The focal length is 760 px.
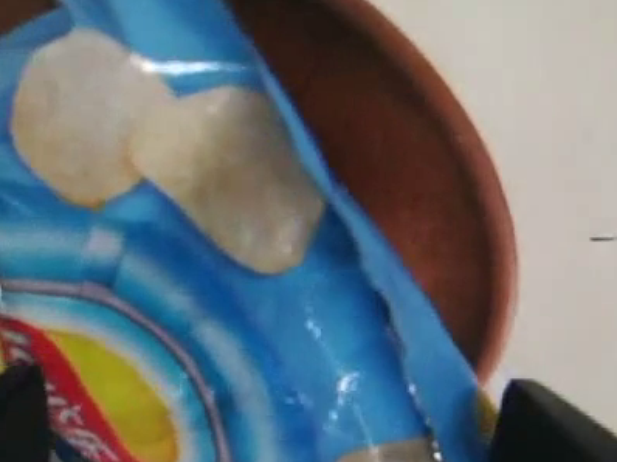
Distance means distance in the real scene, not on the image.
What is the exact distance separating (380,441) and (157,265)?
3.8 cm

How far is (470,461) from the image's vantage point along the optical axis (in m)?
0.109

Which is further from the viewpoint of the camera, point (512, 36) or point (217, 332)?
point (512, 36)

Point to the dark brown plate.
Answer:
[417,158]

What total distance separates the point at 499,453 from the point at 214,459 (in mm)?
39

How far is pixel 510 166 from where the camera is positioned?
0.321m

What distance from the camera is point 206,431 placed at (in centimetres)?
10.7

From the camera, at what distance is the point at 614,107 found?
0.359 meters

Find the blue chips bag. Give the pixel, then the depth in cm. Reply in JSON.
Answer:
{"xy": [225, 284], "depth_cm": 10.2}

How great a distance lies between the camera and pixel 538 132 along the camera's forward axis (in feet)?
1.083

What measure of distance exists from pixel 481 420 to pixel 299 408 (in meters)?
0.027

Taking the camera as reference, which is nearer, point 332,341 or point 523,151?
point 332,341

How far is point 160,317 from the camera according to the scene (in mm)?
103

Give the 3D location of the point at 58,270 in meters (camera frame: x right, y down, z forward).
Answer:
(-0.035, 0.005, 0.104)

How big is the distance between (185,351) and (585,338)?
0.946 feet

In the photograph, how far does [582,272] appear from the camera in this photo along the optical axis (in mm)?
351

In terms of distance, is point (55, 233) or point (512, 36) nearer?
point (55, 233)

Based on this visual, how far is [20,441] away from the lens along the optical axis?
9.5 cm

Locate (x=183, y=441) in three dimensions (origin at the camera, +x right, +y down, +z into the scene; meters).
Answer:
(-0.018, 0.030, 0.108)
